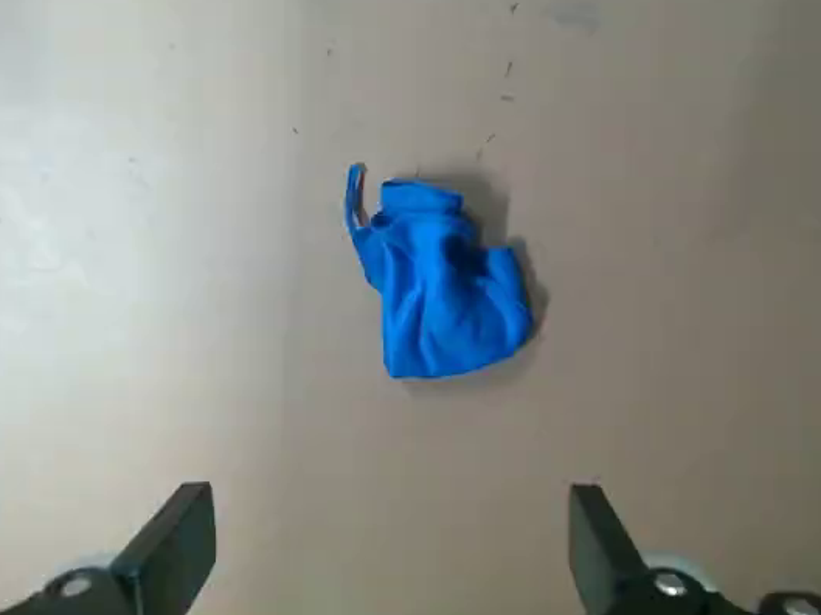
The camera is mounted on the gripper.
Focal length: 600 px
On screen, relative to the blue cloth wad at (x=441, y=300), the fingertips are lower.
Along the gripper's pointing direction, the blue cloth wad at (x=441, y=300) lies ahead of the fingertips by 24.9 cm.
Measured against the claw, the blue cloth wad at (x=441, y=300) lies right.
